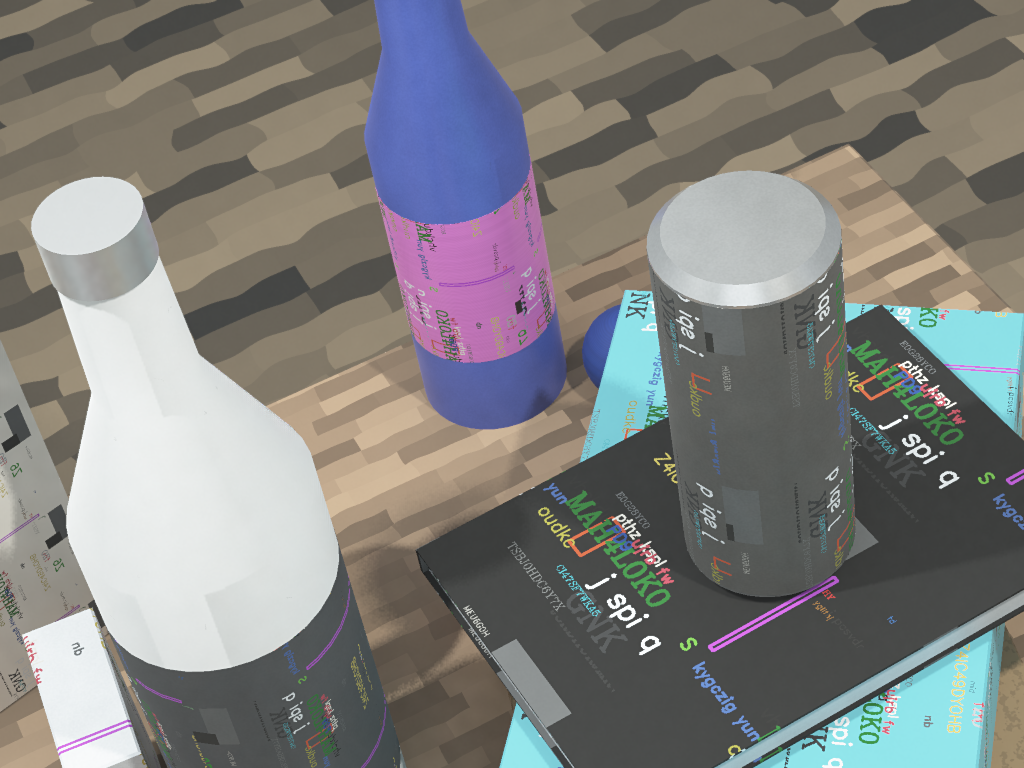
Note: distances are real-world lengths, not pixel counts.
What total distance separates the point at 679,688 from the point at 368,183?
4.344 ft

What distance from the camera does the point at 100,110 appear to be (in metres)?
2.099

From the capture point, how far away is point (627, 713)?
0.690 m

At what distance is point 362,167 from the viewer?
199.5 centimetres

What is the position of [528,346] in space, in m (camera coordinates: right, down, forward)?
(0.007, -0.015, 0.923)

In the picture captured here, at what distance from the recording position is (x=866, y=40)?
2.018 m

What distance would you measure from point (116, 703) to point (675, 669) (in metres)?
0.193

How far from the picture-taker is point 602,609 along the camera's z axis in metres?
0.718

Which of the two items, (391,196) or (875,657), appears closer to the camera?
(875,657)

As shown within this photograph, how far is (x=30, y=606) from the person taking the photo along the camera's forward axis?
2.840 feet

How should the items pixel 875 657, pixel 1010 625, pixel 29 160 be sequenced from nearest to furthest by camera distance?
pixel 875 657 < pixel 1010 625 < pixel 29 160

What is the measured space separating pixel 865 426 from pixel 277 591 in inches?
7.97

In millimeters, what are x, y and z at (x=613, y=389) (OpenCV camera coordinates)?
(35, 2, 796)

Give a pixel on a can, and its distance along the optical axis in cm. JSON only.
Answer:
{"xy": [756, 379], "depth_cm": 63.6}

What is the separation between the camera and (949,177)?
1.886 metres

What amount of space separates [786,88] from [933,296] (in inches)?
41.25

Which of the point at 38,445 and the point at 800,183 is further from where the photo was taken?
the point at 38,445

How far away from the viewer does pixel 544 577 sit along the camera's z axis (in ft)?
2.393
